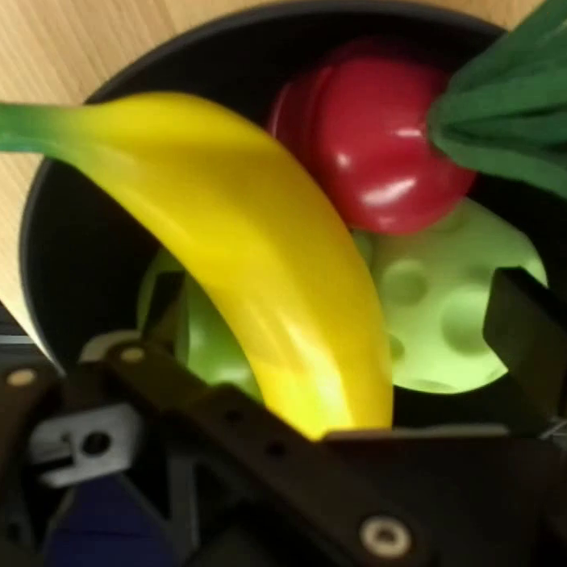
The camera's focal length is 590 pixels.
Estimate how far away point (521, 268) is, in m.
0.15
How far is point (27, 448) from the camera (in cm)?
9.7
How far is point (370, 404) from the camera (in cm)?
12.7
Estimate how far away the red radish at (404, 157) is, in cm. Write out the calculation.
True span ≈ 4.5 cm
Opposite edges: (323, 60), (449, 210)
Span in the image = √((449 − 323)² + (210 − 60)²) = 196 px
Depth = focal length × true span ÷ span in the image = 590 × 4.5 ÷ 196 = 13.5 cm
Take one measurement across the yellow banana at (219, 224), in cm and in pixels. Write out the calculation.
True span ≈ 8.6 cm
Opposite edges: (93, 106), (392, 386)
Span in the image = √((392 − 93)² + (386 − 106)²) = 410 px
